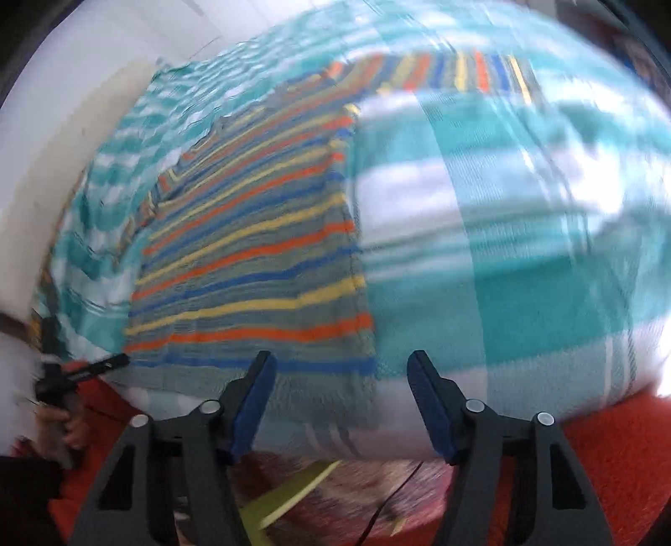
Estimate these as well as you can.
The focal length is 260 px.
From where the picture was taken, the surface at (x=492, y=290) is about 0.131 m away.
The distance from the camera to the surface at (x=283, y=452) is 0.172 m.
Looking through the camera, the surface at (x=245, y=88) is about 0.474 m away.
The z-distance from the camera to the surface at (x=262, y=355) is 0.102 m.
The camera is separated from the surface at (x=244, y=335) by 0.202 m.
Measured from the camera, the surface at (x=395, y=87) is 0.248 m away.
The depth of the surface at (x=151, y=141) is 0.672 m.
